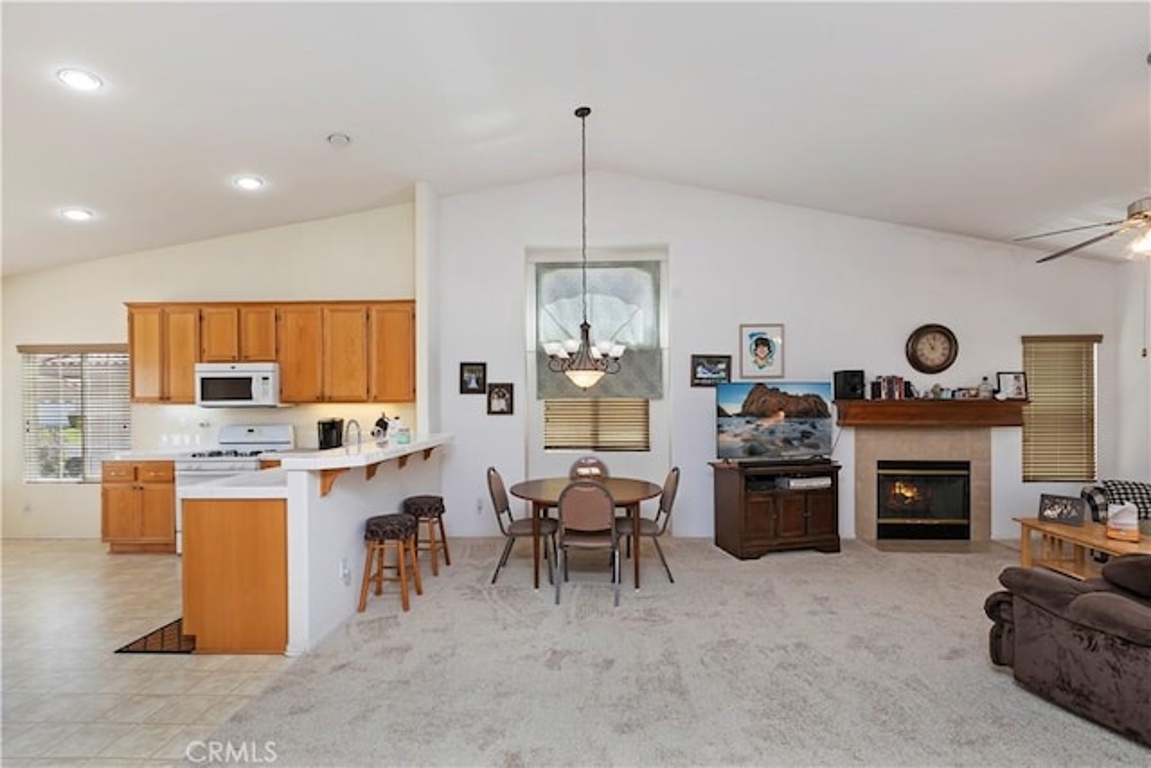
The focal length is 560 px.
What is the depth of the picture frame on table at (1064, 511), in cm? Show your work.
Opposite edges: (1038, 506), (1085, 512)
True size ≈ 33.7 cm
Apparent size = √((1085 - 1038)² + (512 - 506)²) = 47 px
Depth = focal length · true size / apparent size = 560 · 33.7 / 47 = 401.5 cm
